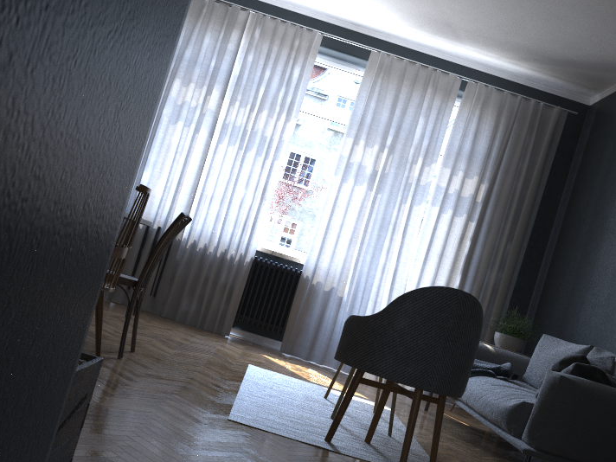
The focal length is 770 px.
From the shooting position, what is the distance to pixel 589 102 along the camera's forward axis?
702 centimetres

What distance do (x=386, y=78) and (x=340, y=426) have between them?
3758 mm

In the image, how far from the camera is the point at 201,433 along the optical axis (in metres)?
2.82

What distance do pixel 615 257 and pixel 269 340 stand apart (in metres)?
2.98

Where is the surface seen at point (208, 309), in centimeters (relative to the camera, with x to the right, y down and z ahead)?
(-87, 68, 664)

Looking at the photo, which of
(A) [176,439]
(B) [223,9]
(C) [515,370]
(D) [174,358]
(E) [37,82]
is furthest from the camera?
(B) [223,9]

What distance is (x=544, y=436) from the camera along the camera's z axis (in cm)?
347

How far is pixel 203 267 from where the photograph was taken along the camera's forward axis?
661 cm

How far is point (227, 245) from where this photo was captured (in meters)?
6.68

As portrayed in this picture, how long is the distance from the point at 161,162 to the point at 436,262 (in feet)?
8.37

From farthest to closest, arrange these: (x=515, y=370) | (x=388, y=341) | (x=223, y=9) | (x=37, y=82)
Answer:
(x=223, y=9) > (x=515, y=370) > (x=388, y=341) > (x=37, y=82)

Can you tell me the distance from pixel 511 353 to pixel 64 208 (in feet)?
16.5

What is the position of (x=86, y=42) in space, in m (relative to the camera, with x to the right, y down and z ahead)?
(-0.25, -0.21, 0.86)

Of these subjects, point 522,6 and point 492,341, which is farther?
point 492,341

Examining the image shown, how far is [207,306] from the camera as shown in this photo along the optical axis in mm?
6644

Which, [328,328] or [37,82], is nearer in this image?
[37,82]

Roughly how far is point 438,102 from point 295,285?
2.06 m

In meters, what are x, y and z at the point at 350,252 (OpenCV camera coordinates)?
(0.37, 0.19, 6.66)

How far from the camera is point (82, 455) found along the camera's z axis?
213cm

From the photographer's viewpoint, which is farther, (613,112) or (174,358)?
(613,112)

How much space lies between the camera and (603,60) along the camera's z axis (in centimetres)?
608

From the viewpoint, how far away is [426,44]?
273 inches

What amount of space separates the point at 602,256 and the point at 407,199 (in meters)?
1.74
